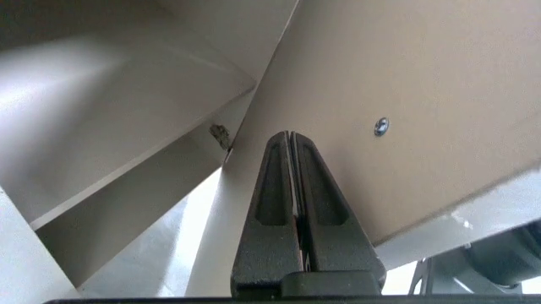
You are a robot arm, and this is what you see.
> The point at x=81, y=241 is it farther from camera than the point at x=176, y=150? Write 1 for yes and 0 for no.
0
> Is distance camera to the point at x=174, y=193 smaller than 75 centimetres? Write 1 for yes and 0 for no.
1
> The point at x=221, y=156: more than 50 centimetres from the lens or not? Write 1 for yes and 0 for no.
1
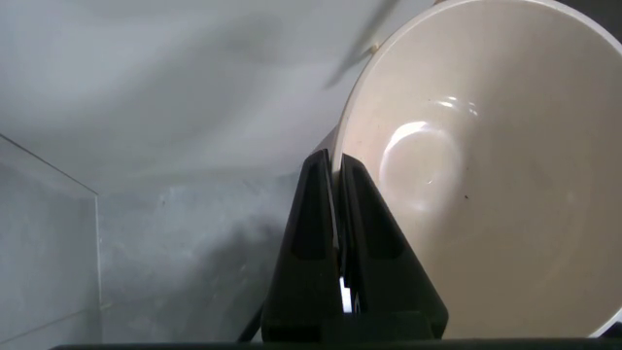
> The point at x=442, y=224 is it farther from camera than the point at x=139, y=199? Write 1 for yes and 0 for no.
0
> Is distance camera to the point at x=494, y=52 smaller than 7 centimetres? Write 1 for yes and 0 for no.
0
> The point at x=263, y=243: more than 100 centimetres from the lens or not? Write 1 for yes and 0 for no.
0
